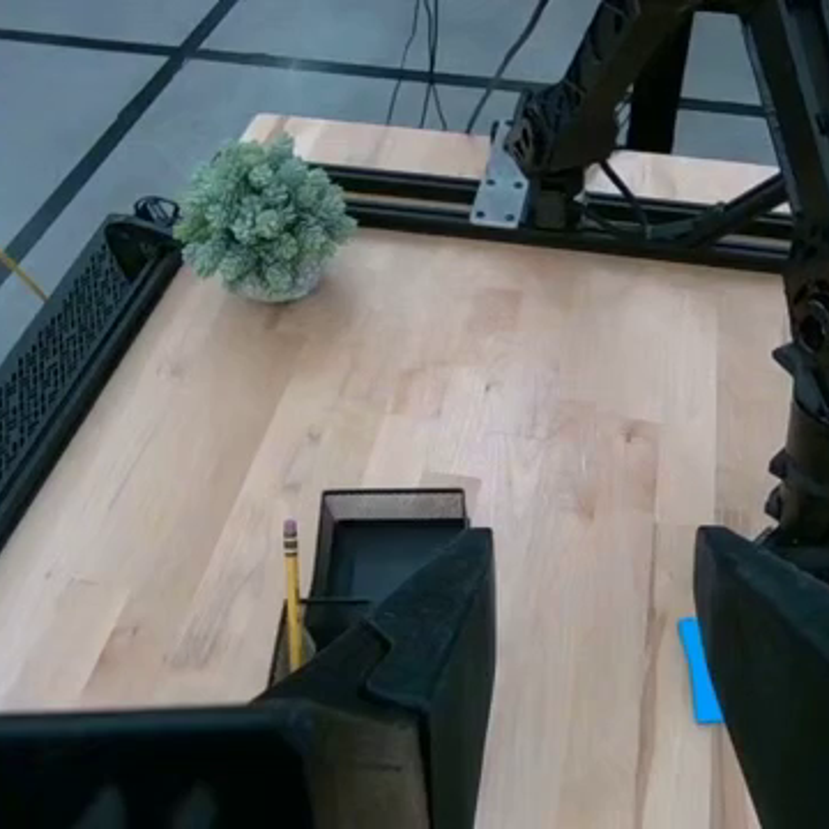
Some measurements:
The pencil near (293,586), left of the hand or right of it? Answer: Left.
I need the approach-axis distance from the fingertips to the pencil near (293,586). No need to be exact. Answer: 0.28 meters.
